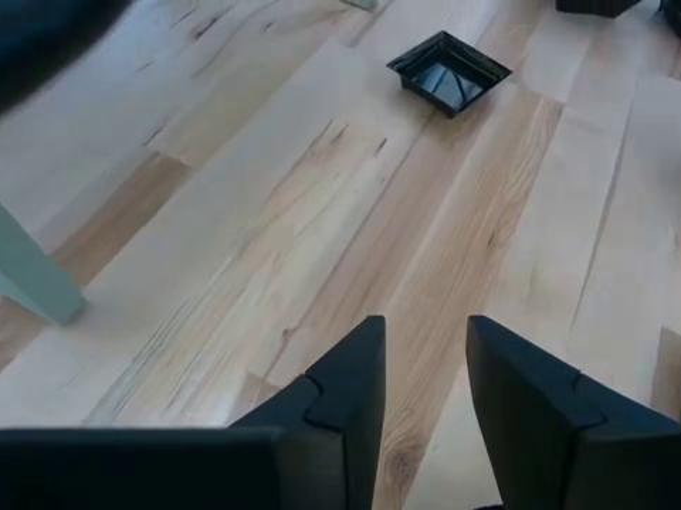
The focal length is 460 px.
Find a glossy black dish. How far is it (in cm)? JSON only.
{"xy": [446, 71], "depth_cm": 31.6}
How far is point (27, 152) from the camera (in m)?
0.254
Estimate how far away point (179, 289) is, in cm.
22.0
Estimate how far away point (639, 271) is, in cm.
25.3
